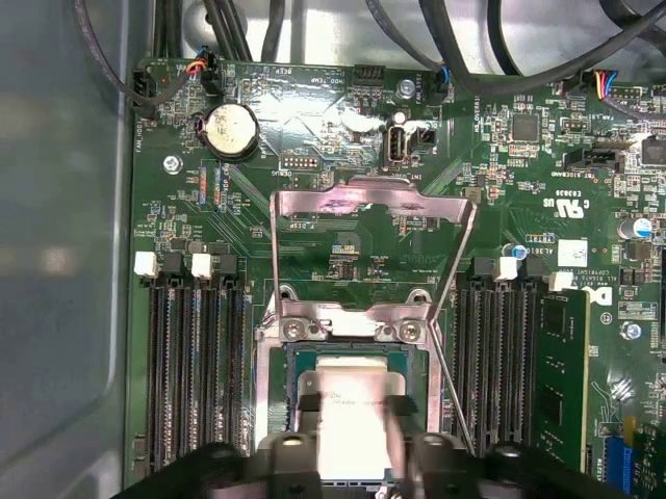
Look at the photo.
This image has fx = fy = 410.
Operator: distance from camera to the spot at (x=480, y=142), in metres? Leave out the unit.
Robot: 0.175
Operator: So is the spot at (x=221, y=391) further from the camera than 0.3 m, would you say? Yes or no?
Robot: No.
Operator: Estimate the camera's range to the spot at (x=501, y=199). [metres] Leave out the unit.
Robot: 0.175
Operator: What depth would a depth sensor at the camera report for the spot at (x=461, y=95), in metres? Leave out the unit.
Robot: 0.174
Operator: Estimate the distance between the camera and the spot at (x=203, y=431). [metres] Leave out the unit.
Robot: 0.166
